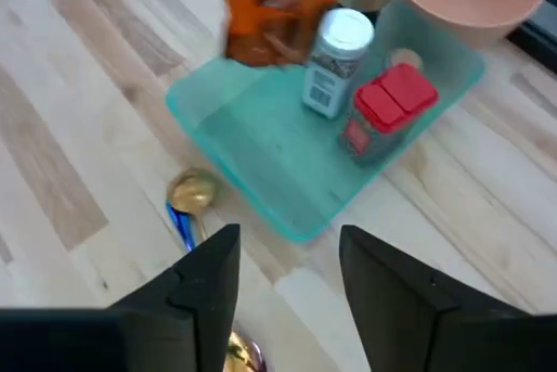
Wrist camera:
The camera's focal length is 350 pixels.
Question: Sideways, where's the white-lidded jar at x=333, y=47 compared to the fingertips? Tell me briefly.
Answer: Something like 4.9cm to the right.

Question: sideways move needed to align with the red-lidded jar at x=387, y=101? Tell me briefly.
Answer: 9.6cm to the right to line up with the red-lidded jar at x=387, y=101.

